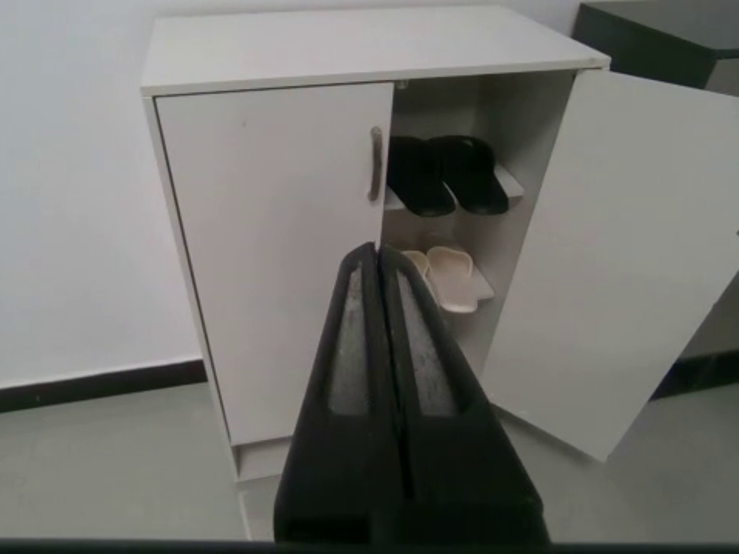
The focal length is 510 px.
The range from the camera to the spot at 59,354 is 110 cm.
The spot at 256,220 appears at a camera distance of 66 cm.
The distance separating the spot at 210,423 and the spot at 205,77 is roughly 89 cm.
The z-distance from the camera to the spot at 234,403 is 89 cm.
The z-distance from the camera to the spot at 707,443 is 127 cm.
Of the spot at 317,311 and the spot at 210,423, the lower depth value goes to the spot at 317,311.
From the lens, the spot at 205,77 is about 53 cm away.
